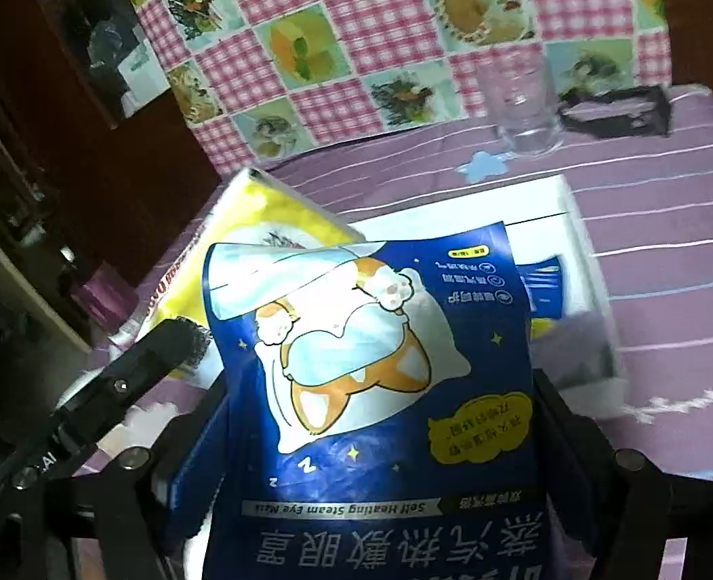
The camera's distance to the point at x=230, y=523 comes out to 9 cm.
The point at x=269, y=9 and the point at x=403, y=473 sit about 58 cm from each other.
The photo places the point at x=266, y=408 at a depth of 11 cm.
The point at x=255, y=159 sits 71 cm from the camera.
